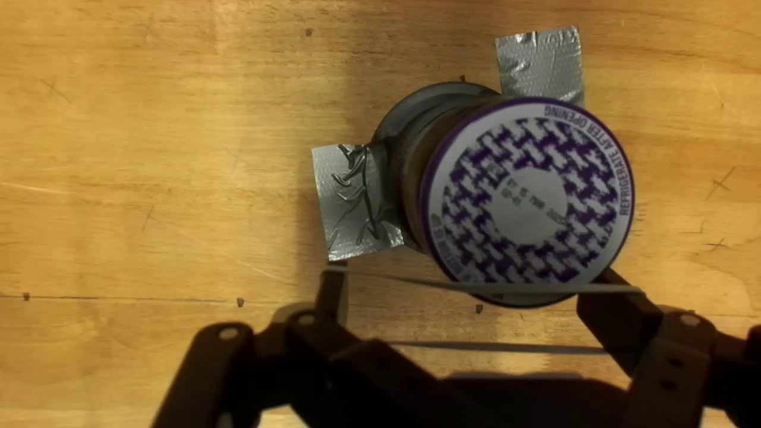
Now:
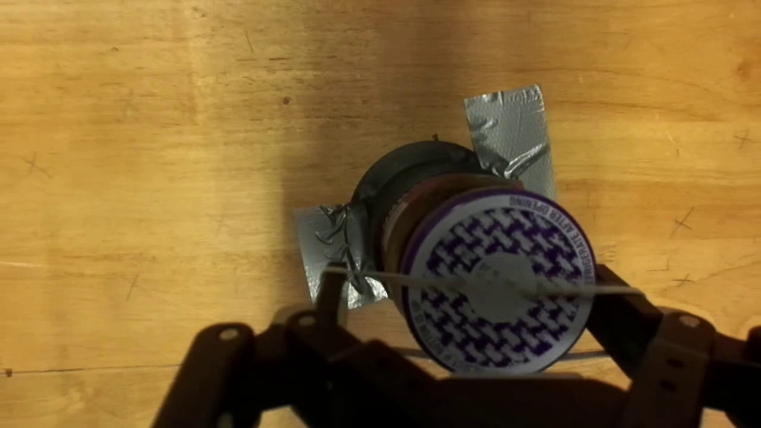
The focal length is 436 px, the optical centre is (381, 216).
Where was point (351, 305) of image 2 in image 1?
[365, 253]
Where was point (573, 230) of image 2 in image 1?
[612, 148]
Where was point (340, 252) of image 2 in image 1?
[358, 194]
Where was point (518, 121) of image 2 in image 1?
[552, 65]
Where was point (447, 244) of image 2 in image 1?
[474, 155]
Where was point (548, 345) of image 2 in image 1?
[575, 271]
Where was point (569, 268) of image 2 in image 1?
[605, 190]
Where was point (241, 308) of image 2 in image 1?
[255, 247]
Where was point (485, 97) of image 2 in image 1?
[518, 38]
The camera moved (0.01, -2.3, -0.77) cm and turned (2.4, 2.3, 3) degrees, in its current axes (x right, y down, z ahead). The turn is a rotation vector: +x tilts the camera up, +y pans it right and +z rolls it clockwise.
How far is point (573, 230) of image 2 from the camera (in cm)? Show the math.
Same point in image 1: (612, 148)
Lens distortion: small
Without the rotation = (612, 148) rotated by (-2.4, -2.3, -3) degrees = (585, 157)
Parallax in y = 157 - 230 = -73 px
Pixels from centre = 157 - 216 = -59 px
Depth = (focal length × move down - pixels from centre × move ahead) / parallax = (436 × (-2.3) - (-59) × (-0.77)) / (-73) = (-1002.8 - 45.43) / (-73) = -1048.23 / (-73) = 14.4 cm
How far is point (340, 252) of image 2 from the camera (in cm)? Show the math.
Same point in image 1: (358, 194)
Lens distortion: small
Without the rotation = (358, 194) rotated by (-2.4, -2.3, -3) degrees = (340, 214)
Parallax in y = 214 - 252 = -38 px
Pixels from centre = 214 - 216 = -2 px
Depth = (focal length × move down - pixels from centre × move ahead) / parallax = (436 × (-2.3) - (-2) × (-0.77)) / (-38) = (-1002.8 - 1.54) / (-38) = -1004.34 / (-38) = 26.4 cm
